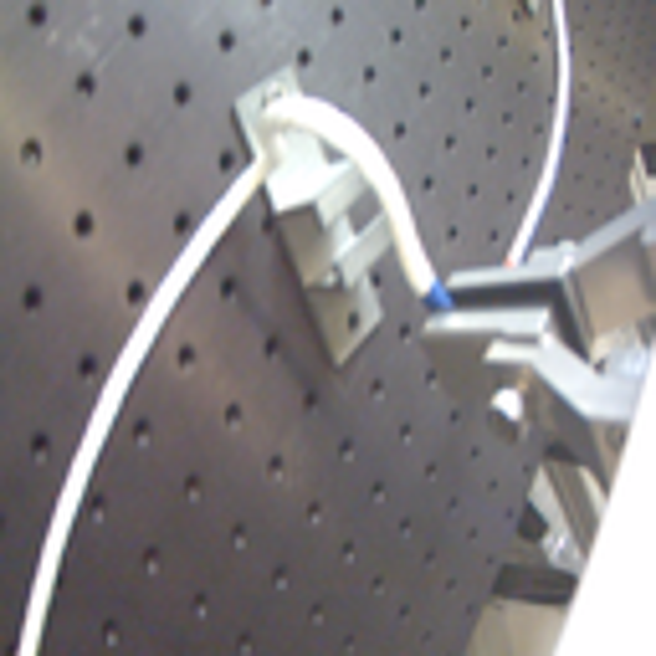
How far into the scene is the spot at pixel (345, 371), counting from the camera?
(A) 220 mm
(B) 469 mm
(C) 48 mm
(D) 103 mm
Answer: A
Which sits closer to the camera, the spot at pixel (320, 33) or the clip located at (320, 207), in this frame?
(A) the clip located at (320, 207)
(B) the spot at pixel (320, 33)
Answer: A
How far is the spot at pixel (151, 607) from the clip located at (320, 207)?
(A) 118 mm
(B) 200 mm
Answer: A
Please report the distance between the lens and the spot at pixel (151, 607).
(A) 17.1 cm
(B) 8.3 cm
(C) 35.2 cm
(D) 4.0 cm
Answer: A
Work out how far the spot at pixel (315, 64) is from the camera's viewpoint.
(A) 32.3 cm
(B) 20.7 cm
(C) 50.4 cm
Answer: B
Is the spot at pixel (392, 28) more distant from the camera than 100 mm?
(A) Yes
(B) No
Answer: A
